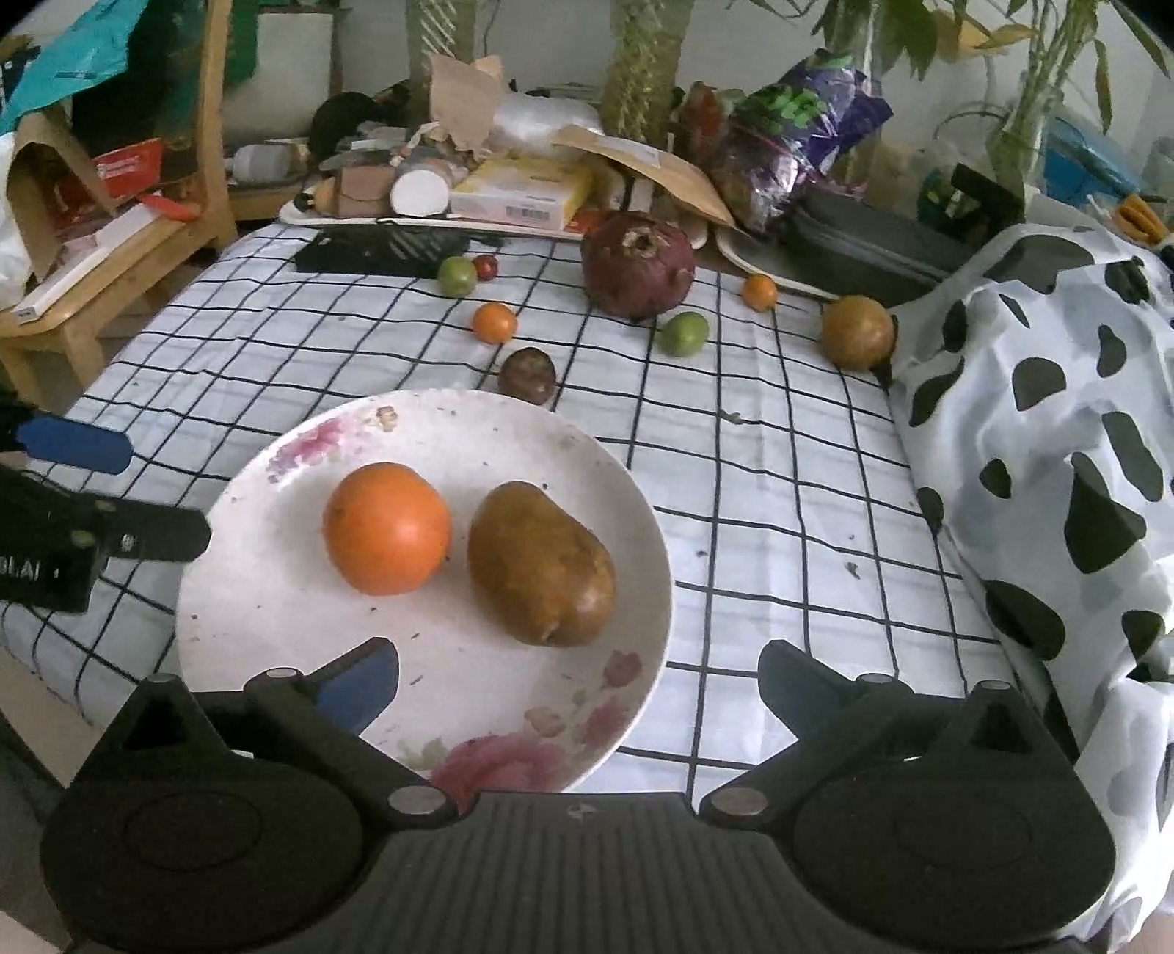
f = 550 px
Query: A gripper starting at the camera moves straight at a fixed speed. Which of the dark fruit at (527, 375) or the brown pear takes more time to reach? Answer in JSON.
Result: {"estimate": "the dark fruit"}
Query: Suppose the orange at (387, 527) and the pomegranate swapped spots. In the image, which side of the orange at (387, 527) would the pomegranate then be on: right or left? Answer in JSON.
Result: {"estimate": "left"}
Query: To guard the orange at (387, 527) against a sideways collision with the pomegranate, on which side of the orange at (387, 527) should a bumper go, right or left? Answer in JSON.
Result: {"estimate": "right"}
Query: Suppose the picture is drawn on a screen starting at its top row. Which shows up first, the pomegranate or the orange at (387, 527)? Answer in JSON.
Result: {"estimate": "the pomegranate"}
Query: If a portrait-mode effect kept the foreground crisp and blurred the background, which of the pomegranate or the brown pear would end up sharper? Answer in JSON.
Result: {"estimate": "the brown pear"}
